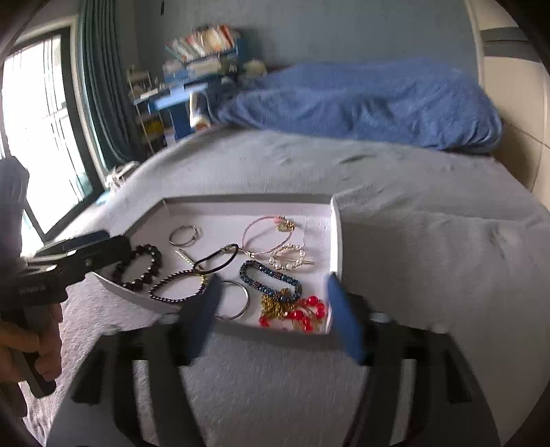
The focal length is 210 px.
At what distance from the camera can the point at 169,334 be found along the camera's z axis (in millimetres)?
64

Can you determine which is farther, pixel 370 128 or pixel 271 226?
pixel 370 128

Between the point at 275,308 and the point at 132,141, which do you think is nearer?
the point at 275,308

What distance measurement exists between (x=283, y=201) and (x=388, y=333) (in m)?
0.242

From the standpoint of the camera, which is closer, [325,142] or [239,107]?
[325,142]

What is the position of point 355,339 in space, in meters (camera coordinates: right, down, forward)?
(0.034, 0.046, 0.071)

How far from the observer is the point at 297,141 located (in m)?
0.671

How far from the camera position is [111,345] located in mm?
51

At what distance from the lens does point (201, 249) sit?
27.3 centimetres

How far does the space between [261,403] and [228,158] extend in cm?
56.6

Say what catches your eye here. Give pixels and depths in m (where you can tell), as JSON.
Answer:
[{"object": "black bead bracelet", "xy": [139, 266]}, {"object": "twisted dark bracelet", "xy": [177, 286]}, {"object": "blue beaded bracelet", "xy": [272, 279]}, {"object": "silver ring bangle", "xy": [185, 235]}, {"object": "blue blanket", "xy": [361, 103], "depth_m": 0.651}, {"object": "curtain", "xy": [104, 86]}]

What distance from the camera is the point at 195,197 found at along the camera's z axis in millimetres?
326

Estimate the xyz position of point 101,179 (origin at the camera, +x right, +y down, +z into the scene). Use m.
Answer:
(-1.650, -0.447, 1.523)

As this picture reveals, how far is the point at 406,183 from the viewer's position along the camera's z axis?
35.7 centimetres

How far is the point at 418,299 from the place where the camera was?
0.166 meters

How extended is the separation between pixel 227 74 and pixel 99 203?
4.954ft

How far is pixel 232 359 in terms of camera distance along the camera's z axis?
0.151 meters

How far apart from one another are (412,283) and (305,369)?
0.141 m
